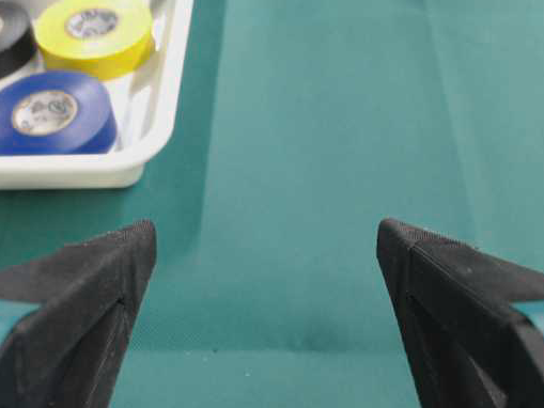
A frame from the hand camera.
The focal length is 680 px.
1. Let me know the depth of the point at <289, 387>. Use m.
0.288 m.
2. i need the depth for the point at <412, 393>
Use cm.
28.4 cm.
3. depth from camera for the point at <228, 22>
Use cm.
46.9 cm.
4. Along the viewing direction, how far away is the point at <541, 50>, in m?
0.437 m.
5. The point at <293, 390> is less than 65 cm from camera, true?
Yes.
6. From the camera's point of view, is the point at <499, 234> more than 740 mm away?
No.
